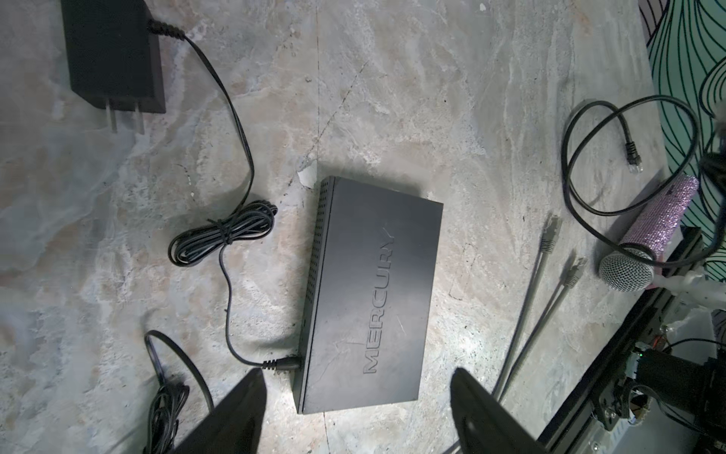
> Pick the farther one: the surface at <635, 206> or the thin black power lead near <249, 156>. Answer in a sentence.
The surface at <635, 206> is farther.
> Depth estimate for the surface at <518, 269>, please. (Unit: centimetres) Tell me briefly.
29.6 cm, roughly.
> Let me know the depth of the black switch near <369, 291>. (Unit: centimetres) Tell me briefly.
Close to 19.4 cm.
